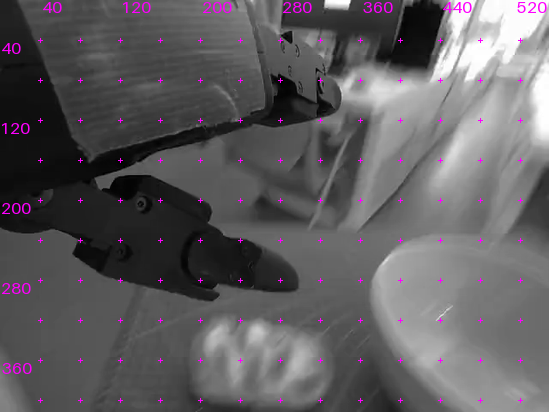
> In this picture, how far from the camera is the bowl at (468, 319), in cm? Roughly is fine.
roughly 32 cm
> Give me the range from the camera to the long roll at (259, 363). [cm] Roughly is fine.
roughly 25 cm
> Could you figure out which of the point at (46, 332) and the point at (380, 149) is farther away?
the point at (380, 149)
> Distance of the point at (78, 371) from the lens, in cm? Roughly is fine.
roughly 95 cm
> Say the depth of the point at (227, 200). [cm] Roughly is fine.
roughly 165 cm
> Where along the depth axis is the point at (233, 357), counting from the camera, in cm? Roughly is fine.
roughly 25 cm
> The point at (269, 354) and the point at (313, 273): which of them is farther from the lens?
the point at (313, 273)
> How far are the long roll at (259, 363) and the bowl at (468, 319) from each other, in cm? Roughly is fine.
roughly 21 cm
